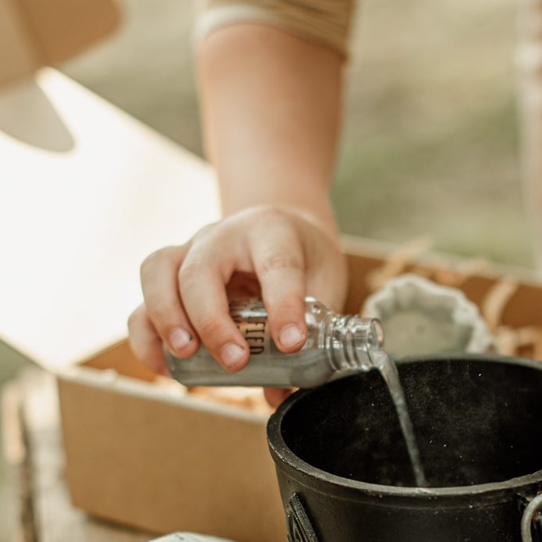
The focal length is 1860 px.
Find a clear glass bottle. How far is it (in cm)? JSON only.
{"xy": [283, 368], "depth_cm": 71.6}
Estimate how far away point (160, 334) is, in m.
0.730
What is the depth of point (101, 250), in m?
0.892
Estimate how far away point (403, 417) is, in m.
0.715
